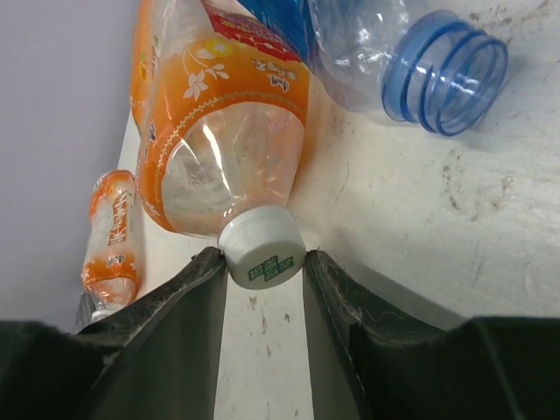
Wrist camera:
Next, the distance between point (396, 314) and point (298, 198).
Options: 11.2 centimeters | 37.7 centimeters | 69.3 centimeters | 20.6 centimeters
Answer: 11.2 centimeters
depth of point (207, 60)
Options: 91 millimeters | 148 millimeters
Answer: 148 millimeters
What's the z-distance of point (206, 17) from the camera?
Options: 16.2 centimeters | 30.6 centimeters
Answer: 16.2 centimeters
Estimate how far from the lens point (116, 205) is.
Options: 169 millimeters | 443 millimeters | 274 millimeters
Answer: 443 millimeters
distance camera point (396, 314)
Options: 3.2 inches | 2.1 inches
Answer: 3.2 inches
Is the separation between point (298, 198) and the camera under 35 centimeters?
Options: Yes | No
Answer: Yes
